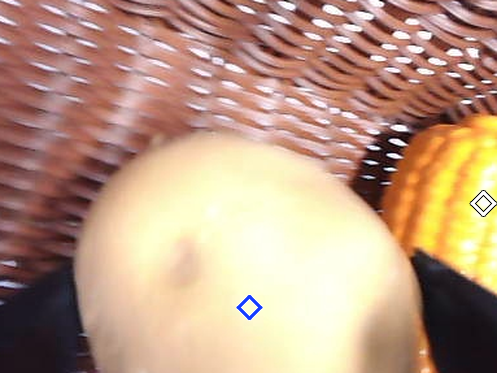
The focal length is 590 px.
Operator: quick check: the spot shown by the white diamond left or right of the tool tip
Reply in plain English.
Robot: To grasp the spot shown by the white diamond, the jaws have to slide right.
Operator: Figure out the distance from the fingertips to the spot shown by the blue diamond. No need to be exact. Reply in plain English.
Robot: Measured from the fingertips, the spot shown by the blue diamond is 0.04 m away.
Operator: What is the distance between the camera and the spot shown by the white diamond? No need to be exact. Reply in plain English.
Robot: Relative to the camera, the spot shown by the white diamond sits at a depth of 0.19 m.
